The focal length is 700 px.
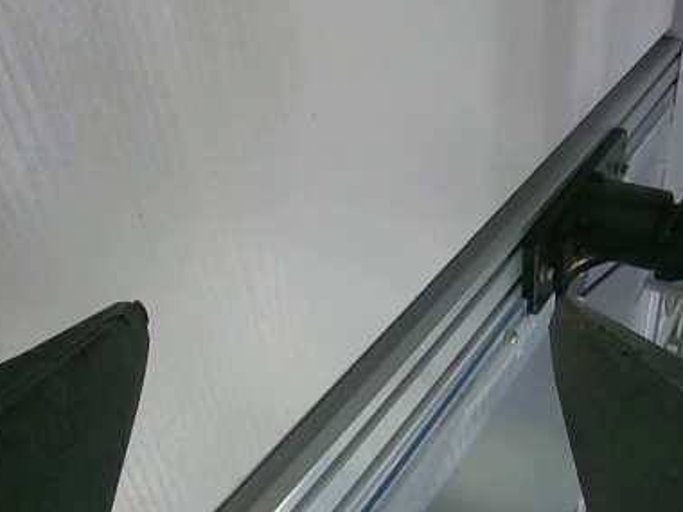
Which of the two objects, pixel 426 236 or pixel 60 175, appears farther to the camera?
pixel 426 236

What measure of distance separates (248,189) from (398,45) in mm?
99

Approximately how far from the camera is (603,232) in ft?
1.690

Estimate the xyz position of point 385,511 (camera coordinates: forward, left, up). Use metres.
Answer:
(0.394, -0.024, -0.141)

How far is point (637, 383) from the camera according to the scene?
0.344ft

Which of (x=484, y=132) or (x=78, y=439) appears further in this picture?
(x=484, y=132)

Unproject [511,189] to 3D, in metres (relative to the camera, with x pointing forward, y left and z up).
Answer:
(0.438, -0.106, 0.042)

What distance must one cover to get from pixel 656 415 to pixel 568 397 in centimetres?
4.0

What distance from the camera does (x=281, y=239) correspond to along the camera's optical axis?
258 mm

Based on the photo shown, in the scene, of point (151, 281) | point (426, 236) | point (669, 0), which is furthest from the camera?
point (669, 0)

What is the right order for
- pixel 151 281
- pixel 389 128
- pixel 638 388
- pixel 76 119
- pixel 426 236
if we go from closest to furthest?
1. pixel 638 388
2. pixel 76 119
3. pixel 151 281
4. pixel 389 128
5. pixel 426 236

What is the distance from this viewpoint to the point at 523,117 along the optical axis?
425 millimetres

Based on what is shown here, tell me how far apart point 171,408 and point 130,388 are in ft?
0.323

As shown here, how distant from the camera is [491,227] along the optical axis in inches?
16.99

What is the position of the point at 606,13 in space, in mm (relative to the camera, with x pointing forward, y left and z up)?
(507, -195, 179)

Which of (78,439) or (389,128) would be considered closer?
(78,439)

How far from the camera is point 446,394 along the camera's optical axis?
0.430m

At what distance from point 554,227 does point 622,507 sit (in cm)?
39.5

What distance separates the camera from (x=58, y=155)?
174 mm

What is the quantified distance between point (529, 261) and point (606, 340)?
373 millimetres

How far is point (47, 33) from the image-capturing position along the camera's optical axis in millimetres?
163

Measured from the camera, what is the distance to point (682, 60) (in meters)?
0.742

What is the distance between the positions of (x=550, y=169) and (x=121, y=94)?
0.385 m
